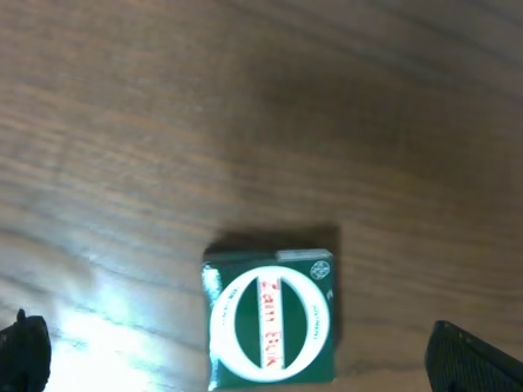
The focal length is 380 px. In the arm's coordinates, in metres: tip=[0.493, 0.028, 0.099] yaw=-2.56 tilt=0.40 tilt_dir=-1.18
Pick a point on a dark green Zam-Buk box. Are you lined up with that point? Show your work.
Dark green Zam-Buk box: at (267, 288)
Where the gripper would land: (223, 277)
Gap right in the picture ~ 0.021 m
Gap up in the picture ~ -0.006 m
Picture right, in the arm's axes = (cos(yaw), sin(yaw)) = (cos(-2.56), sin(-2.56)) = (-0.836, -0.549)
Picture up, in the arm's axes = (-sin(yaw), cos(yaw)) = (0.549, -0.836)
Move = gap right * picture right + gap up * picture up = 0.021 * (-0.836, -0.549) + (-0.006) * (0.549, -0.836) = (-0.021, -0.007) m
Target = tip + move = (0.493, 0.028) + (-0.021, -0.007) = (0.472, 0.021) m
Distance to move = sqrt((-0.021)**2 + (-0.007)**2) = 0.022 m
Lined up (within 0.02 m)? 0.022 >= 0.02, so no
